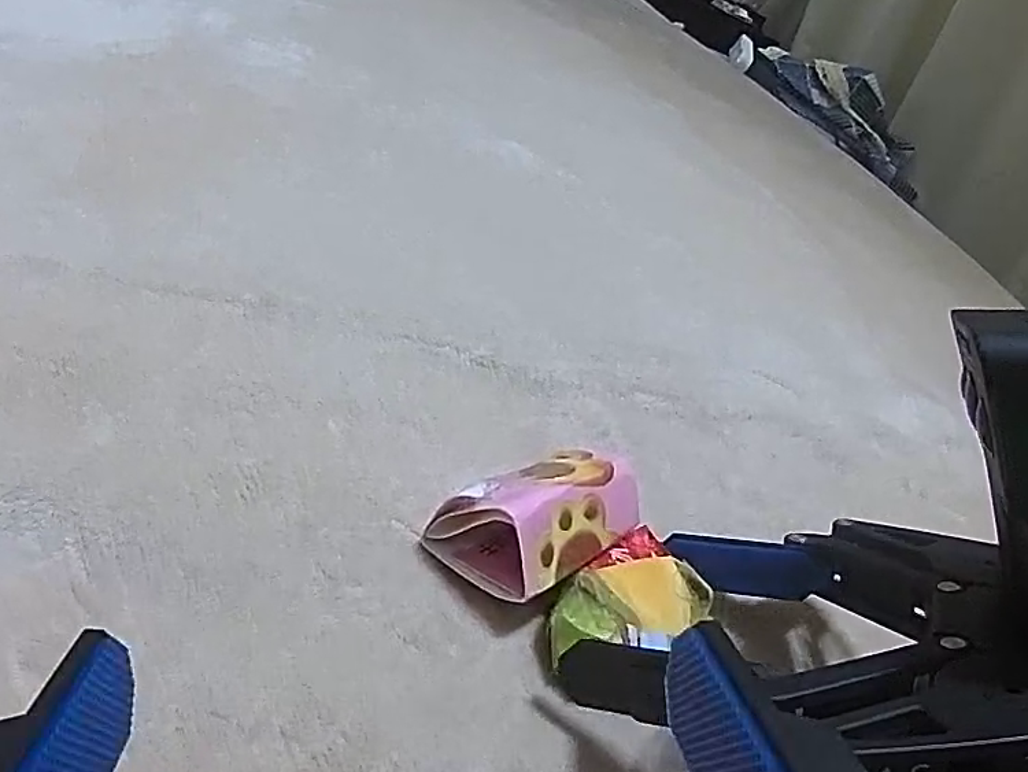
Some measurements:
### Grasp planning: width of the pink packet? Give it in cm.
3.3 cm

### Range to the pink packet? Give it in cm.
22.1 cm

